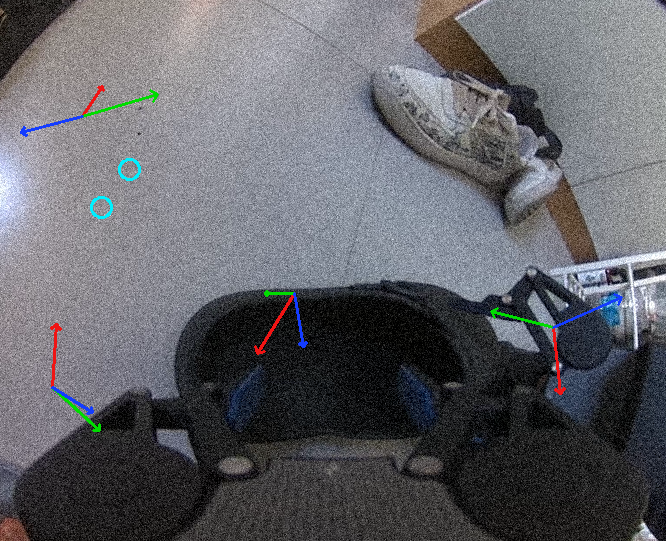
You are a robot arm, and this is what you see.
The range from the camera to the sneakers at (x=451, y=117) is 34.7 cm.
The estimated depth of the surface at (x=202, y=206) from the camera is 21.4 cm.
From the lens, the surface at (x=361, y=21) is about 39.4 cm away.
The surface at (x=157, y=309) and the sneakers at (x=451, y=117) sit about 37.2 cm from each other.
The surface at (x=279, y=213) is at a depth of 25.0 cm.
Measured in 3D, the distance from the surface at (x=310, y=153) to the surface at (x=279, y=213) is 7.2 cm.
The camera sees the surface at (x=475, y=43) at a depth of 43.6 cm.
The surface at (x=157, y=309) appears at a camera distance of 18.3 cm.
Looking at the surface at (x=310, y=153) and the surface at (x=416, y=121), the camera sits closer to the surface at (x=310, y=153).
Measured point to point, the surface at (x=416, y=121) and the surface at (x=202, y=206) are 25.6 cm apart.
